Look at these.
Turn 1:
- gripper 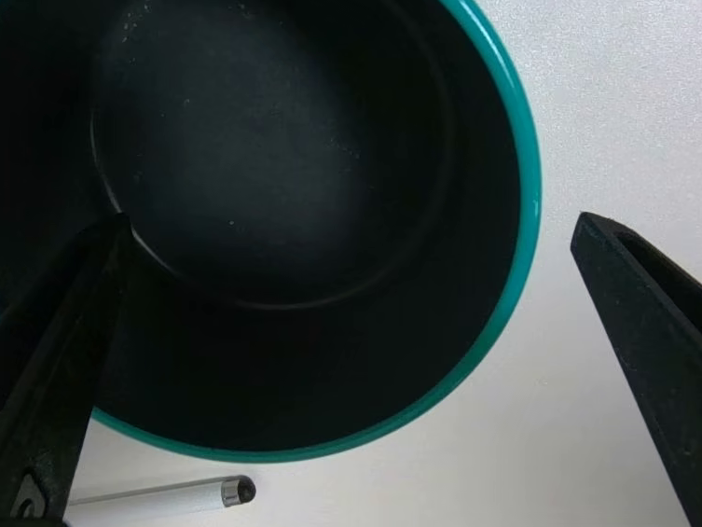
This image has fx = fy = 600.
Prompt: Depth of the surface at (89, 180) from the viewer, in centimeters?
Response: 14.7cm

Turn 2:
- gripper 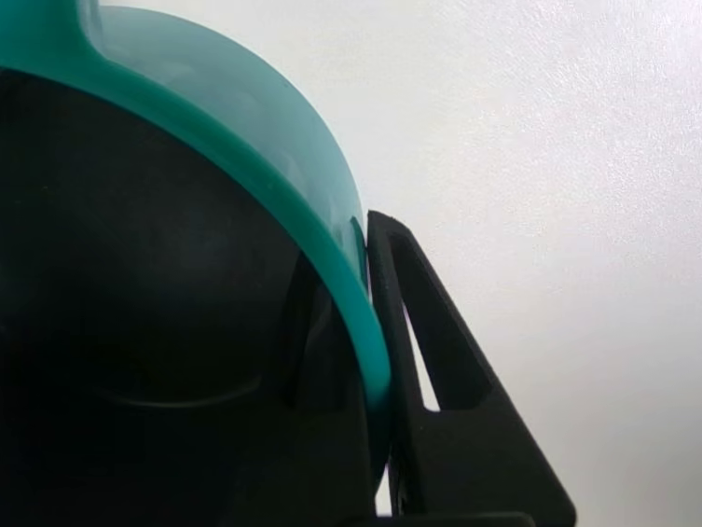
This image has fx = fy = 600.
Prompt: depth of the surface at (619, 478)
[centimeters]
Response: 23.6cm

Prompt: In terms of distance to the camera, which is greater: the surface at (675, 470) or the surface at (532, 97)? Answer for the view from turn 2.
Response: the surface at (675, 470)

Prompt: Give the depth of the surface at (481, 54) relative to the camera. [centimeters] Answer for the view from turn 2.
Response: 19.3cm

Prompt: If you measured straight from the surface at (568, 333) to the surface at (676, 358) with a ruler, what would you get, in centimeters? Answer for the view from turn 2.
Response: 3.8cm

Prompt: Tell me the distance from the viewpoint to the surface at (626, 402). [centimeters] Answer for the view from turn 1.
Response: 20.3cm

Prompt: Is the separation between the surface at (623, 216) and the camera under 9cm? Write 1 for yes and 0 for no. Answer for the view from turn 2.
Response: 0

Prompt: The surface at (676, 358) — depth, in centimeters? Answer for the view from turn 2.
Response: 21.9cm

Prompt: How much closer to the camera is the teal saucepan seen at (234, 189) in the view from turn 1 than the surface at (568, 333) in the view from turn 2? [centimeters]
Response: 5.4cm

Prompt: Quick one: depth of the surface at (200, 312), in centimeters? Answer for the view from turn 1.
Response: 15.9cm

